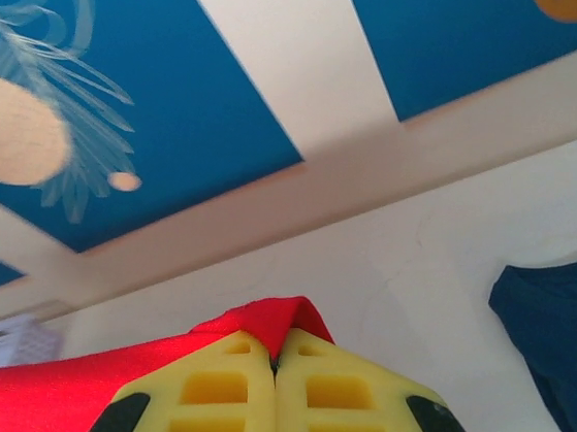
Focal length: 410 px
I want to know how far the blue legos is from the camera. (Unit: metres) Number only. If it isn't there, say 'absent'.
absent
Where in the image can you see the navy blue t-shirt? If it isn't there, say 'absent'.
(552, 319)
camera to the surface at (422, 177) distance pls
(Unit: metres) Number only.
0.556
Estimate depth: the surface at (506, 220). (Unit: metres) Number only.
0.490
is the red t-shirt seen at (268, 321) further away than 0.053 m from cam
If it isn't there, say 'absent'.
Yes.
